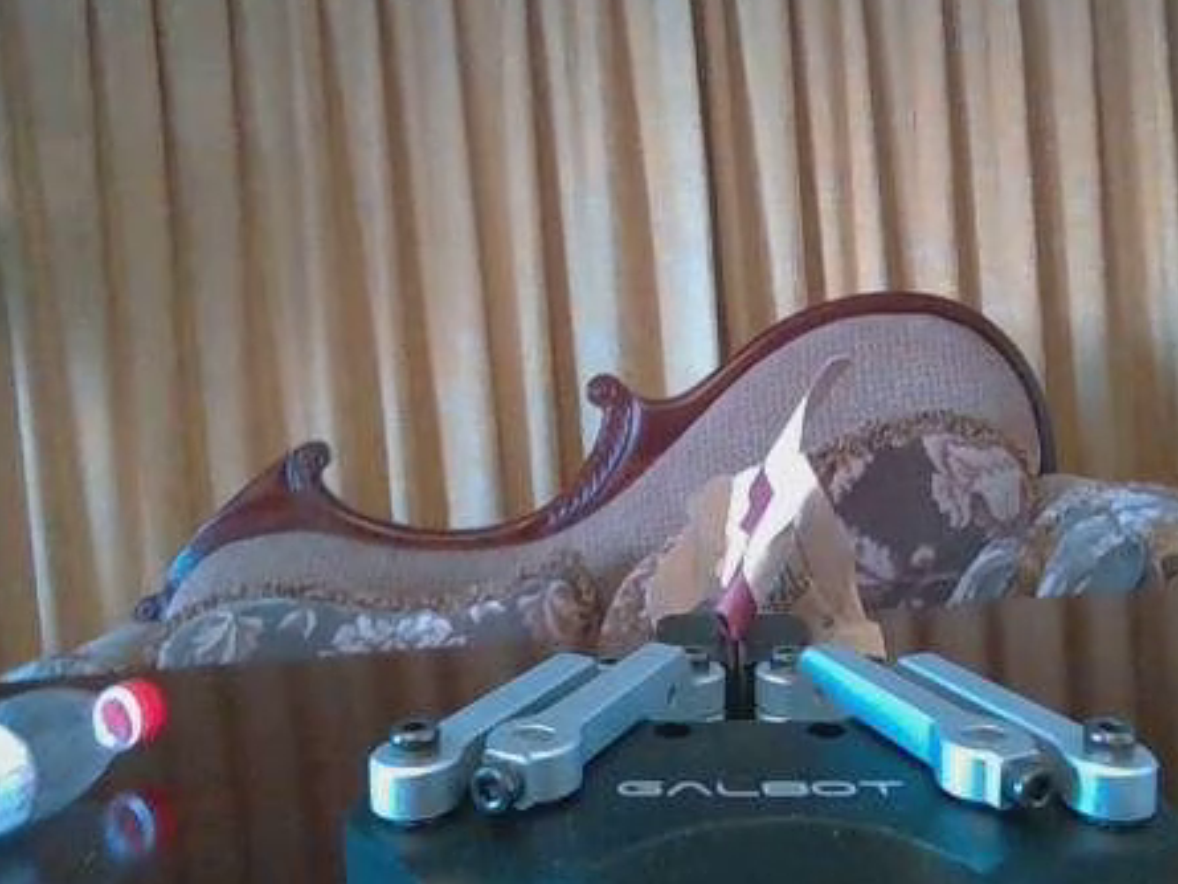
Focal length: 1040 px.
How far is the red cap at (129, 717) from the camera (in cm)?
53.6
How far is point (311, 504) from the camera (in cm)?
191.3
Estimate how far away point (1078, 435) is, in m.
2.477
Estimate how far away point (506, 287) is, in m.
2.440
